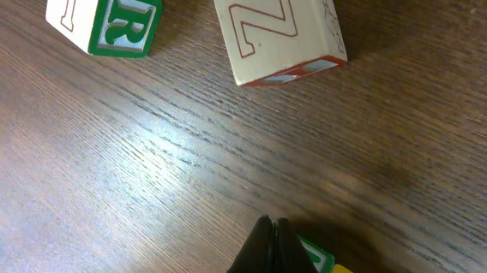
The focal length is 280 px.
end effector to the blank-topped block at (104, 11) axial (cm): 5
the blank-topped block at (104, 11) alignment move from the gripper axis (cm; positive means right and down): (-7, -7)
